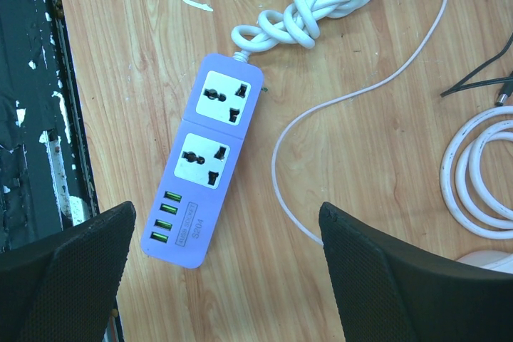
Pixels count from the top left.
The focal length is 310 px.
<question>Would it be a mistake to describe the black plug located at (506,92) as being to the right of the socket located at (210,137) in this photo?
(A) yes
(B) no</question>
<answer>(B) no</answer>
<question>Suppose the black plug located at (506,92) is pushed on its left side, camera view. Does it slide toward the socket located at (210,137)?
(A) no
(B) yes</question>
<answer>(A) no</answer>
